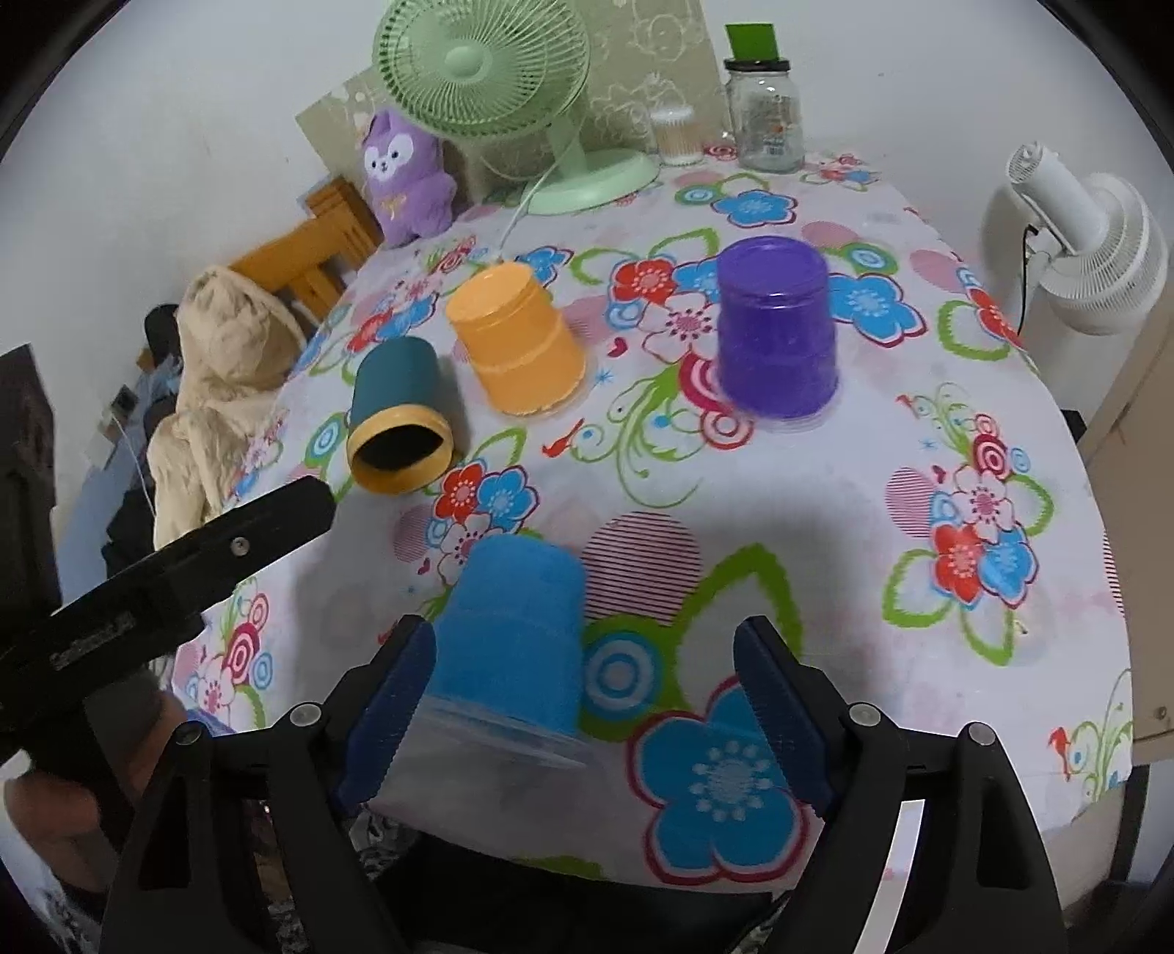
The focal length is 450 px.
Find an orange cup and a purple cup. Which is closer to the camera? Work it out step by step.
Orange cup: pixel (527, 359), depth ≈ 23.7 cm
Purple cup: pixel (776, 329), depth ≈ 17.2 cm
Depths: 17.2 < 23.7
Closer to the camera: purple cup
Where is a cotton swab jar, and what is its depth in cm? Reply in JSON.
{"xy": [674, 124], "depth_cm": 38.7}
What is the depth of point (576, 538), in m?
0.225
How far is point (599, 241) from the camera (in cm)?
37.2
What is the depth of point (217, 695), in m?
0.248
